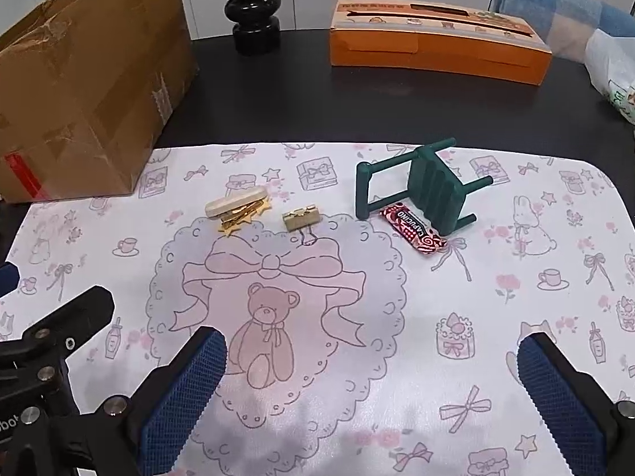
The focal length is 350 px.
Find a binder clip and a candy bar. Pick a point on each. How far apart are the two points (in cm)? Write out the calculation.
Binder clip: pixel (302, 220), depth: about 30.8 cm
Candy bar: pixel (414, 229), depth: about 30.4 cm
Offset across the image: about 9.9 cm
Depth offset = 30.8 - 30.4 = 0.4 cm
Straight-line distance = sqrt(offset across the image^2 + depth offset^2) = sqrt(9.9^2 + 0.4^2) = 9.9 cm
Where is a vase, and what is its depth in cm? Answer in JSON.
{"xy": [254, 17], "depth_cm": 44.9}
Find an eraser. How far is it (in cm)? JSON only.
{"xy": [236, 204], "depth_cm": 31.4}
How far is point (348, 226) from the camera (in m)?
0.317
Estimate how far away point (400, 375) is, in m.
0.244
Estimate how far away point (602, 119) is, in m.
0.455
